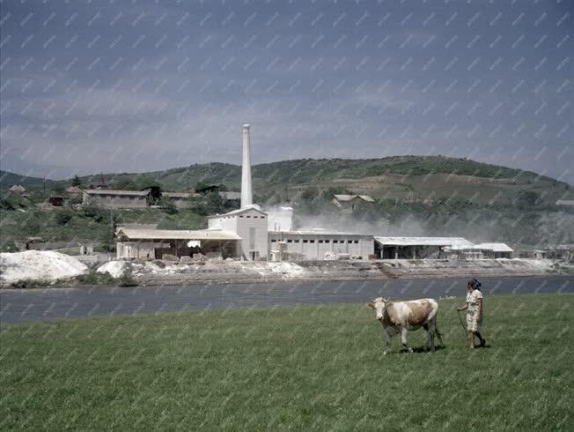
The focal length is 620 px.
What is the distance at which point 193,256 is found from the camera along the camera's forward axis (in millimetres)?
63625

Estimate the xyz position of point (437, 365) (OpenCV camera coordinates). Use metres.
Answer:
(2.60, 2.58, 10.70)

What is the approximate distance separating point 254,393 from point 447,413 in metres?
2.91

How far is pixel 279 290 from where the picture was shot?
46.9 m

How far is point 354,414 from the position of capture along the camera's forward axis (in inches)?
326

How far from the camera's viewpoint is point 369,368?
424 inches

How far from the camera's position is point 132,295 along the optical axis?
4303 cm

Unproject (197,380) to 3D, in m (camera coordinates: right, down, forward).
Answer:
(-1.52, 2.79, 10.51)

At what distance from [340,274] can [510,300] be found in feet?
130

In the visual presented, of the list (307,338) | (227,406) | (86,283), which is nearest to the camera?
(227,406)

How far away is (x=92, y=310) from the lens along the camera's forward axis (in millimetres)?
31797

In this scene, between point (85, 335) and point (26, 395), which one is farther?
point (85, 335)

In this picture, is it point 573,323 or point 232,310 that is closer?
point 573,323

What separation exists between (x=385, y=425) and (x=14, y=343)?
38.1 feet

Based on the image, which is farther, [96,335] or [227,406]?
[96,335]

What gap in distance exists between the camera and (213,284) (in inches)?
2183

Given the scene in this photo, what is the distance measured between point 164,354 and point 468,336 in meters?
6.25

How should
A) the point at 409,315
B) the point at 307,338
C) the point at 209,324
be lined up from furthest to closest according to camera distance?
the point at 209,324 → the point at 307,338 → the point at 409,315

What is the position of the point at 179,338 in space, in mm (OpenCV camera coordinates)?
(-2685, 3057, 15398)

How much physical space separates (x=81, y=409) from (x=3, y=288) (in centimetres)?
4430

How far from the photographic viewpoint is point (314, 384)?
983cm

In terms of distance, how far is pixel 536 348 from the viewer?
11.8 metres

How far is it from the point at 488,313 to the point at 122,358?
10.7 metres
